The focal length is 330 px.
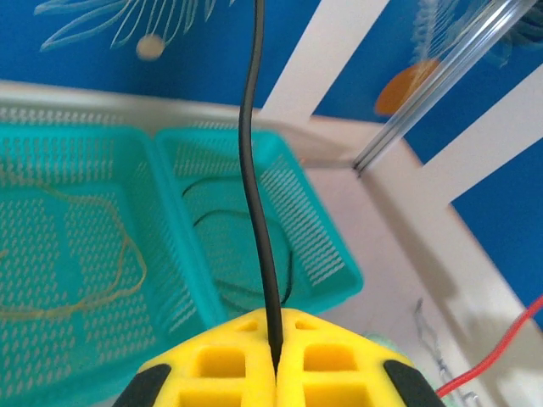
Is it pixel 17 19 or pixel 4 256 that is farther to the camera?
pixel 4 256

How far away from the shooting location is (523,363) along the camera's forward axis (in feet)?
2.186

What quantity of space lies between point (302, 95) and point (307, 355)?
641mm

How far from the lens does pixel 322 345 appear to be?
0.236ft

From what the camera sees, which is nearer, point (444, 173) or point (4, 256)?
point (4, 256)

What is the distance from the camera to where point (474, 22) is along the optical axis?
66.1 centimetres

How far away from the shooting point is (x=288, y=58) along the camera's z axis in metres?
0.571

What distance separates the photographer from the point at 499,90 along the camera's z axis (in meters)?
0.675

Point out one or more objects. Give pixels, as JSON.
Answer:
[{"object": "thin black cable", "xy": [249, 170]}]

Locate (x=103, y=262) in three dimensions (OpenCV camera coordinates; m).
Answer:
(-0.240, 0.085, 0.474)

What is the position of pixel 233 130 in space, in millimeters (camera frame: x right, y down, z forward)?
(-69, -132, 603)

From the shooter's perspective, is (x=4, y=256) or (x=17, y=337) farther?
(x=4, y=256)

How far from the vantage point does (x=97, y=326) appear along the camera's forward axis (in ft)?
1.396

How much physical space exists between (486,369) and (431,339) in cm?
17.6

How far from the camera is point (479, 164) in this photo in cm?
71.5

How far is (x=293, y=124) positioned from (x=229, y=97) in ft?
0.594

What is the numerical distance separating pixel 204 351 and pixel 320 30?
1.896ft

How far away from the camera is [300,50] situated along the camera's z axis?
565 mm
